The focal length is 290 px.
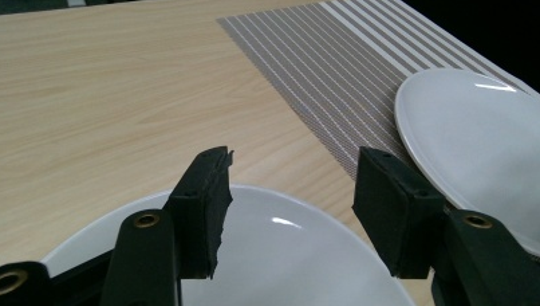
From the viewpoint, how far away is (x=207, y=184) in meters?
0.08

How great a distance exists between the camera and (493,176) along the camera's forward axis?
248mm

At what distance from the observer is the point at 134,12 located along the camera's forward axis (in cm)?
30.1

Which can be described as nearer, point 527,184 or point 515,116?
point 527,184

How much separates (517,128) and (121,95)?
0.38 m

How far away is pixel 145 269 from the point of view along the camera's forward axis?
0.05 meters

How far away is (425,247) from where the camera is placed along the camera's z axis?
72 mm

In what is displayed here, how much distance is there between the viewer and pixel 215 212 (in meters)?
0.08

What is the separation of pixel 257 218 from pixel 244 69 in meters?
0.16

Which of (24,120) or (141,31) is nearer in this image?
(24,120)

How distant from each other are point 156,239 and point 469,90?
0.36 m

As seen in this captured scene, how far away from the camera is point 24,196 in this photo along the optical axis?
169 millimetres

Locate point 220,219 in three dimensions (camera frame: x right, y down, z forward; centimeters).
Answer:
(-1.4, 1.9, 8.4)

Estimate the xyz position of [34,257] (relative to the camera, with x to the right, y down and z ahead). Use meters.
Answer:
(-0.124, 0.055, 0.151)

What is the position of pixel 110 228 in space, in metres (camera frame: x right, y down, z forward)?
(-0.081, 0.038, 0.145)

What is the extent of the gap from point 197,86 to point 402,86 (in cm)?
18.8

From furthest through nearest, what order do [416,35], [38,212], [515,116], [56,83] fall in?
[416,35]
[515,116]
[56,83]
[38,212]

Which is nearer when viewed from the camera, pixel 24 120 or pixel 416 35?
pixel 24 120

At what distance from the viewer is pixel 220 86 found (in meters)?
0.26

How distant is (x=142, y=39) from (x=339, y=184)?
22.5 cm

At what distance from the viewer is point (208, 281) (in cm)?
15.5

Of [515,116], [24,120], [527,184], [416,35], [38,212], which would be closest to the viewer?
[38,212]

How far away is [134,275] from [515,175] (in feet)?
1.03
